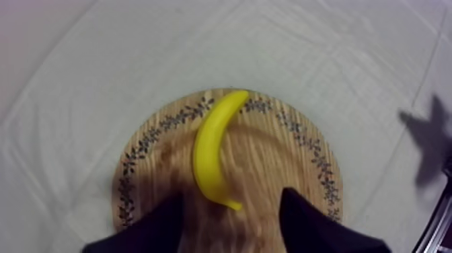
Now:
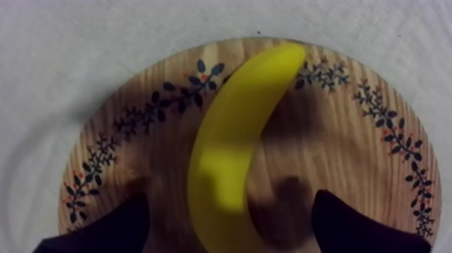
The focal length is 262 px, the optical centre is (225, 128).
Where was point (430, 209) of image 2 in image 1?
[333, 182]
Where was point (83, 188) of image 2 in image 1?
[136, 154]
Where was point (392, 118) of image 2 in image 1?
[298, 127]
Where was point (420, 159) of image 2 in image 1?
[319, 150]
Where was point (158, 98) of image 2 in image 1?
[182, 112]
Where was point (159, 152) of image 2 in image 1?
[180, 137]
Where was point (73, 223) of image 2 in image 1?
[124, 175]
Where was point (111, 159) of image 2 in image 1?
[155, 140]
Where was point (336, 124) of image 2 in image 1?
[266, 129]
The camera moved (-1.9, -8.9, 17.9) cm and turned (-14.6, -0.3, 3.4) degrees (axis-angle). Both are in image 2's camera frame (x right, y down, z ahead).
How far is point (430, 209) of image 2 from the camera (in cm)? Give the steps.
In image 1: (333, 182)
Lens distortion: too large to triangulate
Depth by eye ≈ 15.9 cm
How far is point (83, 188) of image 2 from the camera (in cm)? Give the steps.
In image 1: (136, 154)
Lens distortion: too large to triangulate
Depth by eye ≈ 16.7 cm
